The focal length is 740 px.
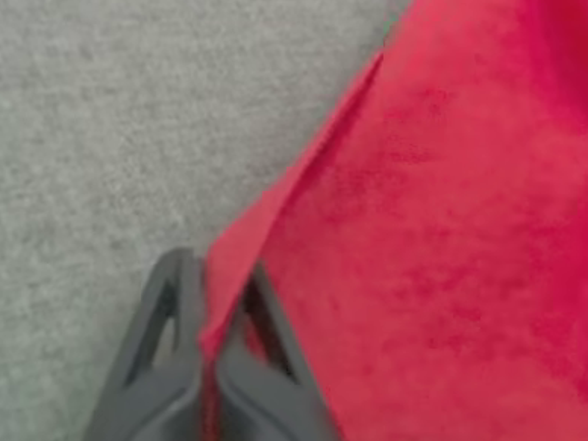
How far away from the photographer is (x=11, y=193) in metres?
0.11

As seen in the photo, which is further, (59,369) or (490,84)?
(490,84)

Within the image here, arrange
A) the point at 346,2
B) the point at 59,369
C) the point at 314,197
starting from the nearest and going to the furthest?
the point at 59,369 → the point at 314,197 → the point at 346,2

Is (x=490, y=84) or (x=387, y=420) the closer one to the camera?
(x=387, y=420)

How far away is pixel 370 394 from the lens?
11.3 cm

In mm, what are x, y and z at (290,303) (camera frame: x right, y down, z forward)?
(-1, 13, 116)

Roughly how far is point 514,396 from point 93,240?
2.73 inches

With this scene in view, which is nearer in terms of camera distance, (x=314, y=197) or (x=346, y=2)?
(x=314, y=197)

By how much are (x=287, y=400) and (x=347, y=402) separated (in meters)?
0.04

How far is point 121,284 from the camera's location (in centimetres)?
11.0

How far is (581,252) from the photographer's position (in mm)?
137

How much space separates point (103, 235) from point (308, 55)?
6.3 centimetres

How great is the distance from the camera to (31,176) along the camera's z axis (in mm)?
114

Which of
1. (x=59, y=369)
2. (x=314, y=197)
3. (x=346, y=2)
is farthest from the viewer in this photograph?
(x=346, y=2)

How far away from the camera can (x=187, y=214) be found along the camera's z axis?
121 mm

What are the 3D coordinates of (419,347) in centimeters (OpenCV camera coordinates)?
(1.9, 2.0, 12.0)

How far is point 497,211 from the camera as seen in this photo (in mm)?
137

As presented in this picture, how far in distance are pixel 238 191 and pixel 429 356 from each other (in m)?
0.04

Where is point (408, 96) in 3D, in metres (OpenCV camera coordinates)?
(0.021, -0.023, 0.142)

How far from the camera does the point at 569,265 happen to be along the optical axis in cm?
13.5

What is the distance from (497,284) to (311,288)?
0.03 meters

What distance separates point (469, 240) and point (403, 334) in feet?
0.07

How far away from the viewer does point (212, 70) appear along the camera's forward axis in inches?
5.57
